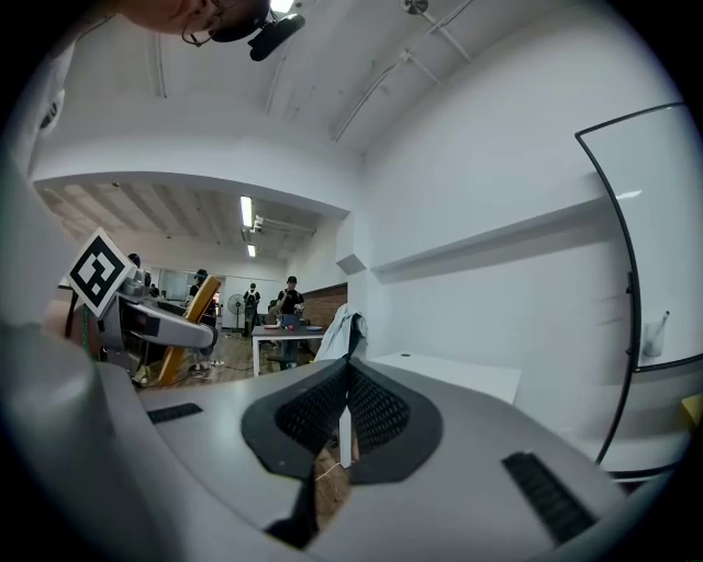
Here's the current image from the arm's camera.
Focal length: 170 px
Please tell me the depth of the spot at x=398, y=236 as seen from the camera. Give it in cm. roughly 136 centimetres
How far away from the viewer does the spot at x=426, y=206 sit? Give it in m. roughly 1.12 metres
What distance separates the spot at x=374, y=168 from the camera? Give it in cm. roughly 181 centimetres
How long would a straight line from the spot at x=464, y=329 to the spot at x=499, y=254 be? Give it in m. roughly 0.52 metres
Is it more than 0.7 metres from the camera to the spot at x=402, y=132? yes
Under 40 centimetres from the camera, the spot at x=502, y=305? no
